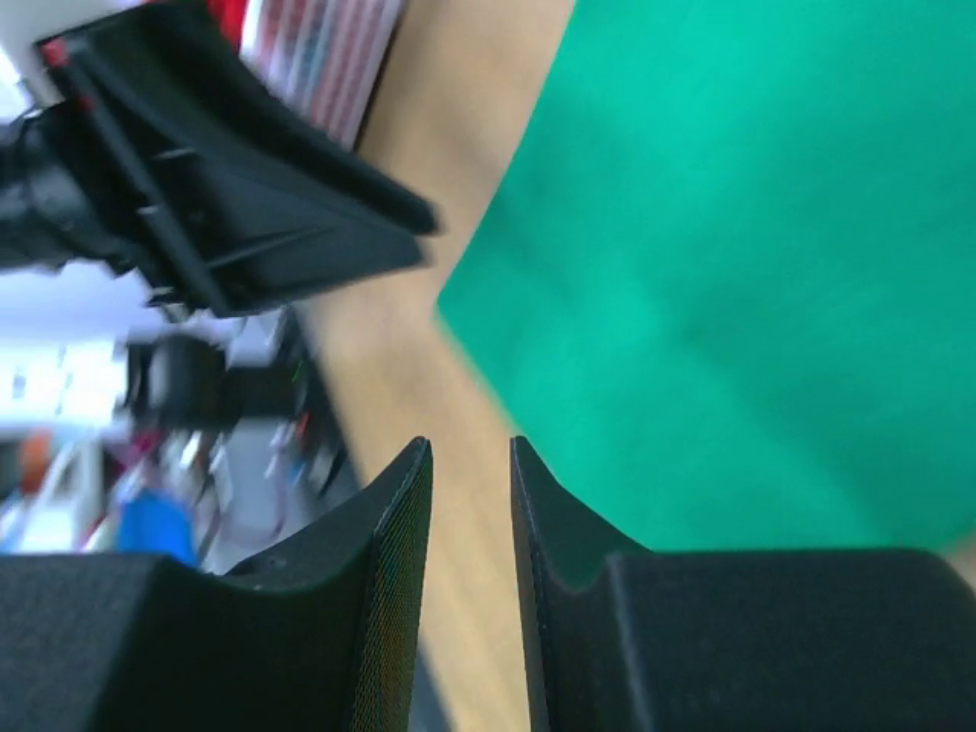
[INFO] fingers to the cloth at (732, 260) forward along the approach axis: 74 millimetres
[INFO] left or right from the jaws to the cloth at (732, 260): Right
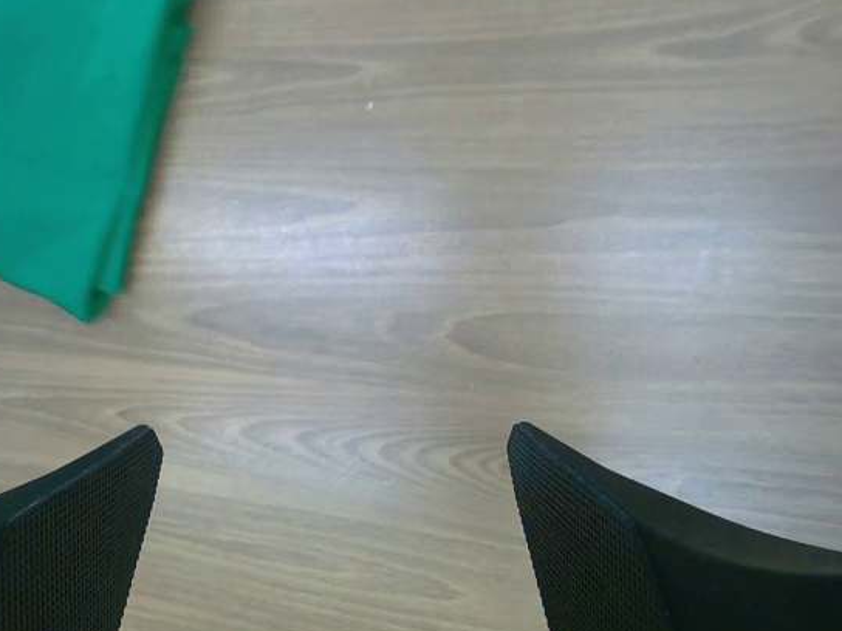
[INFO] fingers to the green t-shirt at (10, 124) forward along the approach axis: 284 millimetres
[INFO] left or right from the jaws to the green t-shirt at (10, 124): Left
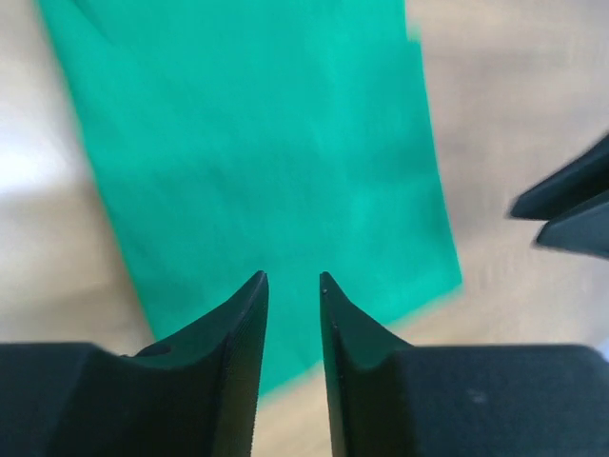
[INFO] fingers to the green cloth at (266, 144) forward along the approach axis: 95 millimetres
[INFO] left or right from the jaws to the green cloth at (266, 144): Left
